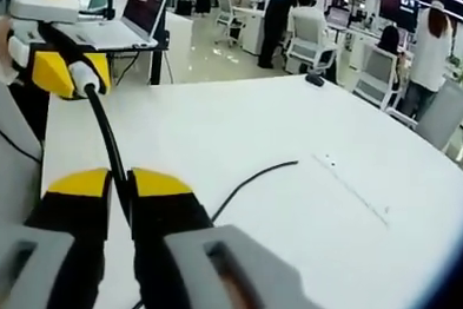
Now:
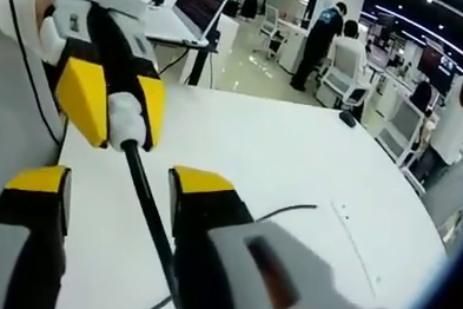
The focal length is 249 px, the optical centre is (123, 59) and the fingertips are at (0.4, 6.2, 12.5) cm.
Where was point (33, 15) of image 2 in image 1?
out of view
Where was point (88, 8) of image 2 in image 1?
[37, 25]
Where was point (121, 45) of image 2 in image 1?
[67, 40]
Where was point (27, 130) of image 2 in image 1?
[7, 152]
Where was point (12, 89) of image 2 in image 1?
out of view
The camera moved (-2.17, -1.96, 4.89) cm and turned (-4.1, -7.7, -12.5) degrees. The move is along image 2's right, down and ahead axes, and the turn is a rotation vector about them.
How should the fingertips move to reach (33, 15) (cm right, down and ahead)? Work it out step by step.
Match in image 1: out of view, so can't triangulate
Depth ≈ 24.0 cm
Right of the camera ≈ -9.2 cm
Down from the camera ≈ -4.4 cm
From the fingertips = (right, down, depth) − fingertips = (-9.2, -4.4, 24.0) − (0.4, 6.2, 12.5) = (-9.6, -10.6, 11.5) cm
Between the fingers? no
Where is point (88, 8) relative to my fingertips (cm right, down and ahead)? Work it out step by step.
Match in image 1: (37, 25)
Lens distortion: too large to triangulate
Depth ≈ 20.0 cm
Right of the camera = (x − centre x) × depth / focal length = (88 − 123) × 20.0 / 249 = -2.8 cm
Down from the camera = (y − centre y) × depth / focal length = (8 − 59) × 20.0 / 249 = -4.1 cm
From the fingertips = (right, down, depth) − fingertips = (-2.8, -4.1, 20.0) − (0.4, 6.2, 12.5) = (-3.2, -10.3, 7.5) cm
Between the fingers? no
